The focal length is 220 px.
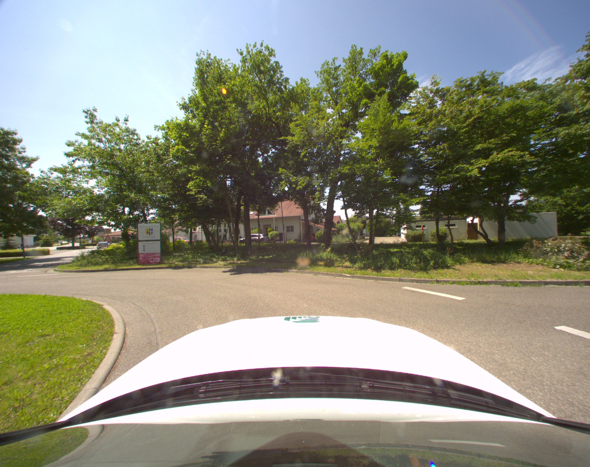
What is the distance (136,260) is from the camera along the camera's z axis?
1499 centimetres

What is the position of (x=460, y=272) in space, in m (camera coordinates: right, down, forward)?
(5.29, 1.29, 7.22)

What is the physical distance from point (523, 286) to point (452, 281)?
154 centimetres

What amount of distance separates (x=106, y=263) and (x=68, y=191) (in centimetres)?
1309

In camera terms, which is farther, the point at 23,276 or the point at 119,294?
the point at 23,276

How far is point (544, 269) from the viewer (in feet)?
22.6

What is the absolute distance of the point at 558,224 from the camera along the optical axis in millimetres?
23428

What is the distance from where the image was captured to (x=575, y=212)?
2294cm

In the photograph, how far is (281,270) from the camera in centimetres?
997

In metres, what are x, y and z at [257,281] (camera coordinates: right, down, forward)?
(-1.44, 1.68, 7.64)

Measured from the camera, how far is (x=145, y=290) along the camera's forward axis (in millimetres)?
6675

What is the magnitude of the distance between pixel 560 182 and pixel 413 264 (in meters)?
9.43

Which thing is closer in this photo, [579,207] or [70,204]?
[70,204]

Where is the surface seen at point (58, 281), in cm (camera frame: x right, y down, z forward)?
(-1001, 200, 917)

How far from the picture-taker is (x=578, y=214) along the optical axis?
73.3 ft

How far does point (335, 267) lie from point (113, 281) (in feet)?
28.8

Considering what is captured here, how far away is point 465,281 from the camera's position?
20.9 feet

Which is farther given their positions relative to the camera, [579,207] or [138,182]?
[579,207]

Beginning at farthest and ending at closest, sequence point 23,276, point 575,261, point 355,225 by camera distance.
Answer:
point 355,225 → point 23,276 → point 575,261

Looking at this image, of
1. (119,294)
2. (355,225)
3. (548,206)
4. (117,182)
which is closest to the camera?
(119,294)

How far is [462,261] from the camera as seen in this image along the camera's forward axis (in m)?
8.37

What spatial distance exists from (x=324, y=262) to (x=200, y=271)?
5.82m

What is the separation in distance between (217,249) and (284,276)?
1234cm
